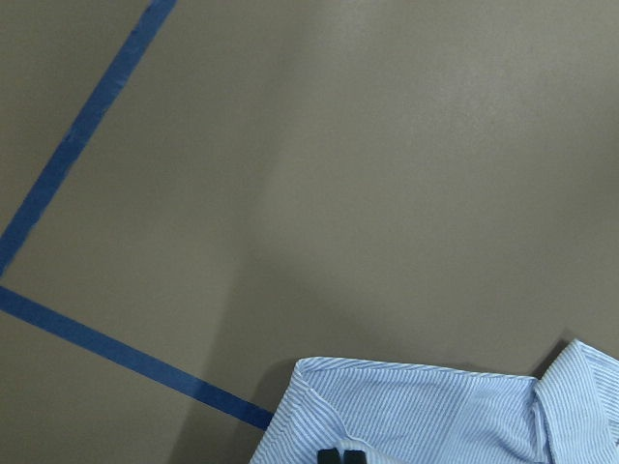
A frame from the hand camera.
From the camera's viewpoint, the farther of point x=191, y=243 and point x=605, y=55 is point x=605, y=55.
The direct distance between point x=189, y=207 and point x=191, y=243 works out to 1.8 cm.
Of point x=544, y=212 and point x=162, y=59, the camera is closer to point x=162, y=59.
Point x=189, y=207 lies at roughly 22.2 cm from the camera.
